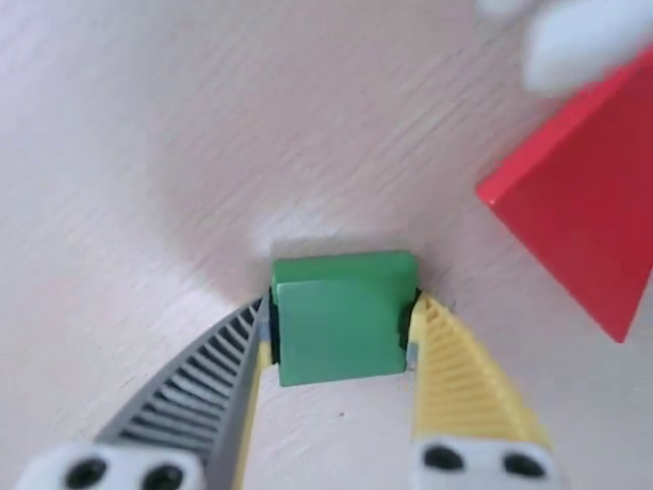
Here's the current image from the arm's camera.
The z-distance from the camera to the spot at column 533, row 372 is 165 mm.
The actual distance between the spot at column 252, row 151 and the green square at column 342, row 322 is close to 52 mm.
The estimated depth of the green square at column 342, row 322 from the camera is 130 mm.
In the depth comparison of the spot at column 419, row 22 and the spot at column 541, row 311, the closer one is the spot at column 419, row 22.
The range from the camera to the spot at column 270, row 85 is 110 mm.
A straight line from the spot at column 533, row 372 to the spot at column 541, row 311 would be 26 mm long.
